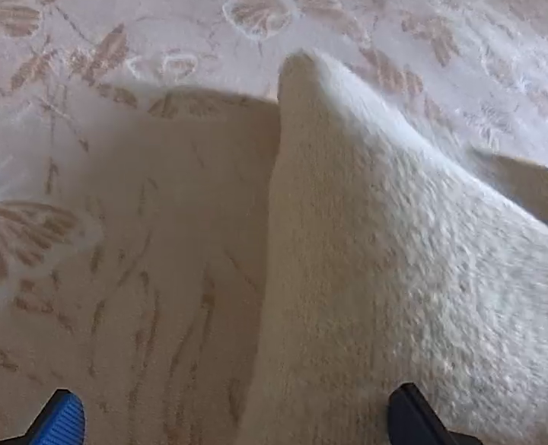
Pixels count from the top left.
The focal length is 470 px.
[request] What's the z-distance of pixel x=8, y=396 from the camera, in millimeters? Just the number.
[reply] 151
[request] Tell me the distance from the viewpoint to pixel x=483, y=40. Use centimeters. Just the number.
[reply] 51.8
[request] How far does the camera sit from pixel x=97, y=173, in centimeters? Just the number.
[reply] 22.4
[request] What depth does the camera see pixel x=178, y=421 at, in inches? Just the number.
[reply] 6.7
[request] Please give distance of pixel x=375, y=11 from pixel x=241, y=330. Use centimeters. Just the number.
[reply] 37.6
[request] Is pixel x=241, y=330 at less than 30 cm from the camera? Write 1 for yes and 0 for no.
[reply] 1
